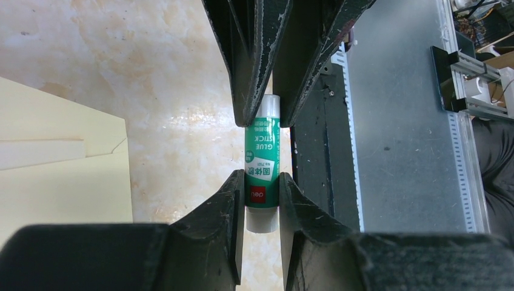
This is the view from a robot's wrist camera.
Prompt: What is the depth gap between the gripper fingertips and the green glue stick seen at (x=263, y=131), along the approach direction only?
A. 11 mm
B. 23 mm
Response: A. 11 mm

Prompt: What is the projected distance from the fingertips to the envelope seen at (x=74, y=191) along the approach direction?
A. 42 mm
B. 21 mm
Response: A. 42 mm

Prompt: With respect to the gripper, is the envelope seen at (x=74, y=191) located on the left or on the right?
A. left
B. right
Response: A. left

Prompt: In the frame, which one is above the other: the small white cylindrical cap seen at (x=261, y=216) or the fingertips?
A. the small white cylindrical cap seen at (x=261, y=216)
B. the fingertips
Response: B. the fingertips

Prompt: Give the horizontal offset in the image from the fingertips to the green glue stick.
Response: right by 1 mm

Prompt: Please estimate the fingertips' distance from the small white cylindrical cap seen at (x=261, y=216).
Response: 22 mm

